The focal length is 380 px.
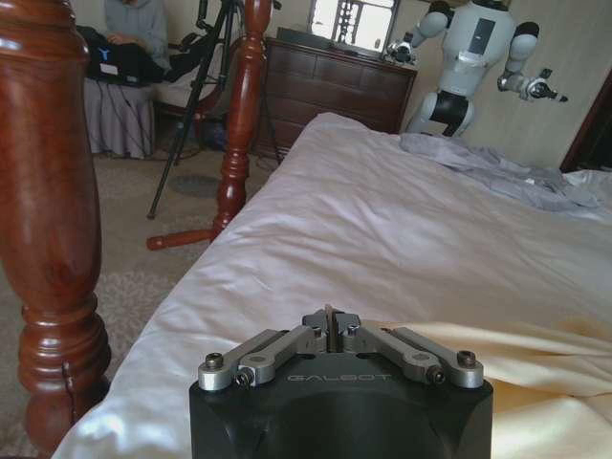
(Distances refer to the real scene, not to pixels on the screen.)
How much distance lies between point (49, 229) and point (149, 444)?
10.00 inches

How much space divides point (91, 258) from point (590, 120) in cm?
392.4

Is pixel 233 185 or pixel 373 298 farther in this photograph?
pixel 233 185

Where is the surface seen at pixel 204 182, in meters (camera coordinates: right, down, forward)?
(-0.648, -0.327, 2.346)

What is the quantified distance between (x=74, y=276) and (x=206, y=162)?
7.820ft

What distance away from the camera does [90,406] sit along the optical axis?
502 millimetres

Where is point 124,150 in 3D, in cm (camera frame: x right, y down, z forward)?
(-119.2, -54.6, 243.4)

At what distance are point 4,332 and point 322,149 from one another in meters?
1.030

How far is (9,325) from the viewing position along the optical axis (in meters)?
1.073

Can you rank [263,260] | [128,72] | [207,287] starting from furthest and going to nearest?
[128,72] → [263,260] → [207,287]

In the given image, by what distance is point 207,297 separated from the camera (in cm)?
38.8

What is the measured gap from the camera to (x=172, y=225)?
1784mm

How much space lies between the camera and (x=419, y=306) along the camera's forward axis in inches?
18.08

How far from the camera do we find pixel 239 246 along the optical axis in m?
0.494

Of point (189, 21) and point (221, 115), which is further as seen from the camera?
point (189, 21)

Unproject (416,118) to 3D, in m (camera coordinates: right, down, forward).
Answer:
(0.591, -0.636, 2.051)

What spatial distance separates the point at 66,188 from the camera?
37.3cm

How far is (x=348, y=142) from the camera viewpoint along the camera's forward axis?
1.197m

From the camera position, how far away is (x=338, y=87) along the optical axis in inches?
115.58

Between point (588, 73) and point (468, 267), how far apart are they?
353.4 centimetres

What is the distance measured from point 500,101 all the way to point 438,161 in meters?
2.574

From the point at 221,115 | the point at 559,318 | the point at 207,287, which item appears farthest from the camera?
the point at 221,115
